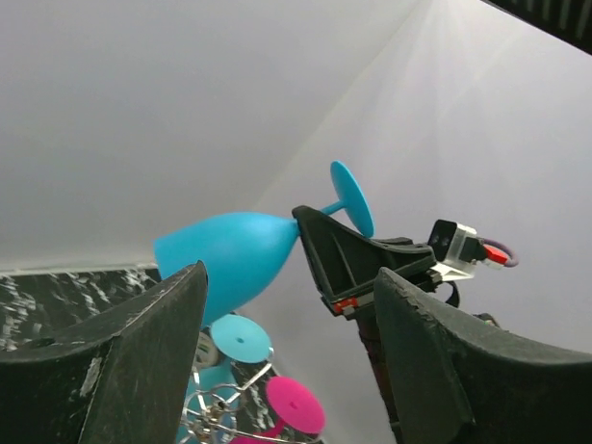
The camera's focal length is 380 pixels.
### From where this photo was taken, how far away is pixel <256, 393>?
~0.859 m

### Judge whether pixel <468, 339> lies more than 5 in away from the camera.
No

